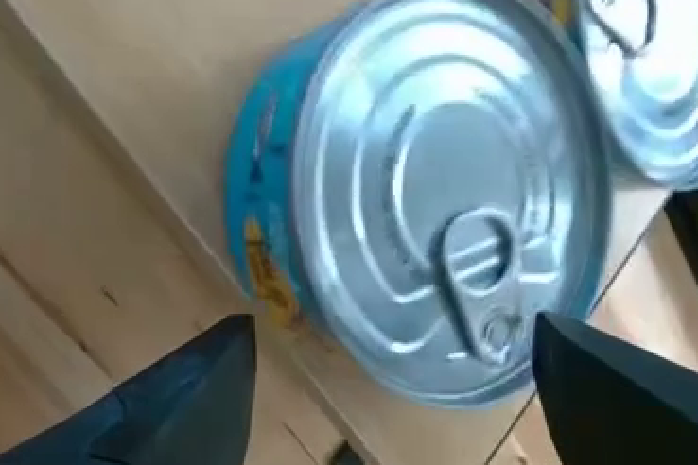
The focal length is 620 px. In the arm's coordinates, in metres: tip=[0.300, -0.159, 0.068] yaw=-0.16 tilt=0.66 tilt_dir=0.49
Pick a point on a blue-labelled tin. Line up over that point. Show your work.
Blue-labelled tin: pixel (428, 216)
Going straight down, the gripper lands at: (384, 334)
Offset right in the picture ≈ 0.012 m
Offset up in the picture ≈ 0.022 m
Picture right, in the arm's axes = (cos(yaw), sin(yaw)) = (cos(-0.16), sin(-0.16)) = (0.987, -0.159)
Picture up, in the arm's axes = (-sin(yaw), cos(yaw)) = (0.159, 0.987)
Move = offset right × picture right + offset up × picture up = 0.012 × (0.987, -0.159) + 0.022 × (0.159, 0.987) = (0.015, 0.020) m
New position = tip + move = (0.300, -0.159) + (0.015, 0.020) = (0.315, -0.139) m
Distance to move = √(0.015² + 0.020²) = 0.025 m
Lined up before the move (within 0.02 m)? 0.025 ≥ 0.02, so no
